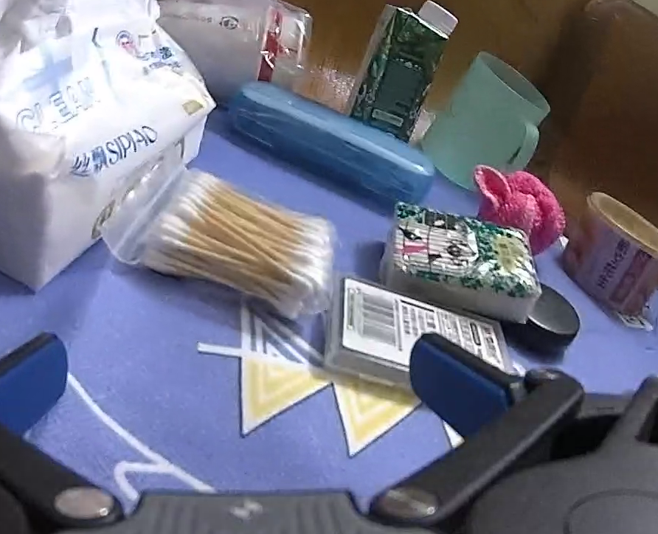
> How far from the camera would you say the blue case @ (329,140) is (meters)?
About 0.339 m
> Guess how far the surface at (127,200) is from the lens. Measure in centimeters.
About 20.9 cm
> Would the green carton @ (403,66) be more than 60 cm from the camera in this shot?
Nope
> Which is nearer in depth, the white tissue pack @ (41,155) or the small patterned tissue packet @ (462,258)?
The white tissue pack
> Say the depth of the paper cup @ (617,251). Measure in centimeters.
About 34.8 cm
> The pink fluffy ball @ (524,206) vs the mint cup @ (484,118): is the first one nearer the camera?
Yep
